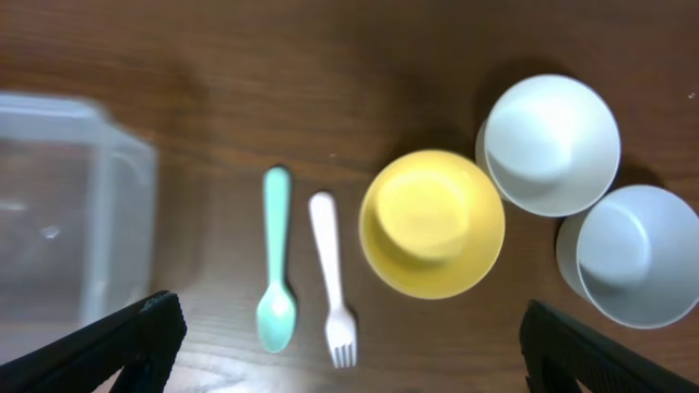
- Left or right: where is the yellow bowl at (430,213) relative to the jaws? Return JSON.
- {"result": "right"}
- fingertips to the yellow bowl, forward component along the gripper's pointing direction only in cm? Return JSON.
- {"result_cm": 22.3}
